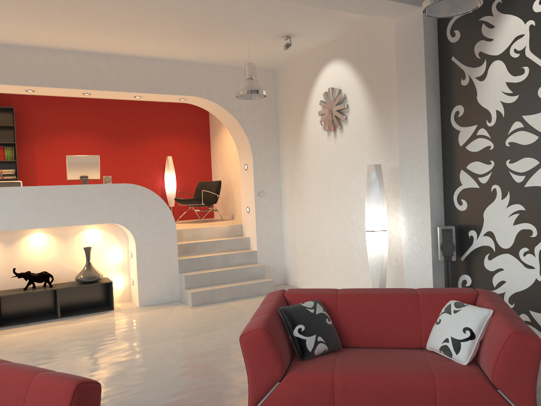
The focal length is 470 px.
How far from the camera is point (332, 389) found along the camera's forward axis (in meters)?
2.86

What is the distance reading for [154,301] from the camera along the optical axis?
6687 millimetres

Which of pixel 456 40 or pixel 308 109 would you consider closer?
pixel 456 40

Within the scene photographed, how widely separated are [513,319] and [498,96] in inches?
87.3

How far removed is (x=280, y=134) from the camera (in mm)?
7628

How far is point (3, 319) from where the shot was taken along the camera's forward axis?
20.2 ft

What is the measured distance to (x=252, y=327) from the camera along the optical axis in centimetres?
302

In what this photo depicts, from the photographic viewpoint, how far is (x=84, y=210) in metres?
6.24

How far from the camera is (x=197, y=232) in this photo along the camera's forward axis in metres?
7.53

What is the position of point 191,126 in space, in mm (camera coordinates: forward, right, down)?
(10092, -1701, -1656)

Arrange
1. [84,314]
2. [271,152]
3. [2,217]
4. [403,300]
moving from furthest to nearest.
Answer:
[271,152]
[84,314]
[2,217]
[403,300]

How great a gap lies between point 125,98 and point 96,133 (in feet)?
8.45

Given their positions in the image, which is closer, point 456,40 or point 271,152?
point 456,40

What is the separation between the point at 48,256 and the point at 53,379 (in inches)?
183

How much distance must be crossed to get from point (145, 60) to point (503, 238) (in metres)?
5.12

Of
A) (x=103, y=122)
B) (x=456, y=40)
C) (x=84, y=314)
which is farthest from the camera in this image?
(x=103, y=122)

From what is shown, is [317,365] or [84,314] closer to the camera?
[317,365]

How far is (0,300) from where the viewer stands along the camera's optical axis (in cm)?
614

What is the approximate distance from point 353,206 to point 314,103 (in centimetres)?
168

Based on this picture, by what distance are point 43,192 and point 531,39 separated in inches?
222

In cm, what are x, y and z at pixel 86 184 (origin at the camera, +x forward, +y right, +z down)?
(676, -265, -27)

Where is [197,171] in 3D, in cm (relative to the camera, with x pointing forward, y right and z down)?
(1016, -159, -69)

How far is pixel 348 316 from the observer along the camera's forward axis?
349 centimetres
